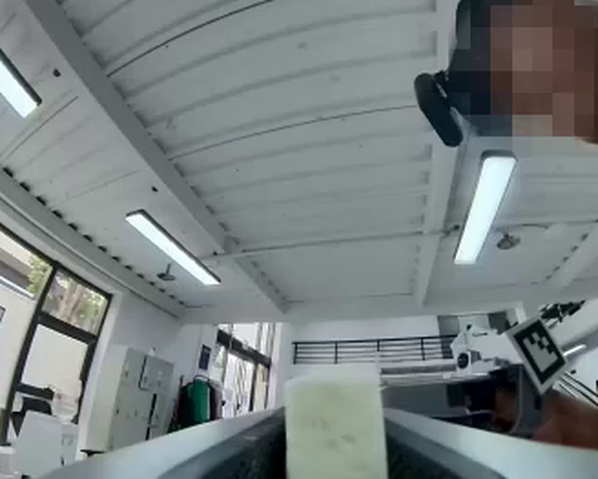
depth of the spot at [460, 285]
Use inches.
128.1
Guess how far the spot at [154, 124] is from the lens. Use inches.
68.9
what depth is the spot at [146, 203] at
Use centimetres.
240.4
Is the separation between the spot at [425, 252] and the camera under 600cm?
Yes
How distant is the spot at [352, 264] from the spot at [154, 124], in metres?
2.336
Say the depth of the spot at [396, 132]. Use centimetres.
169.5
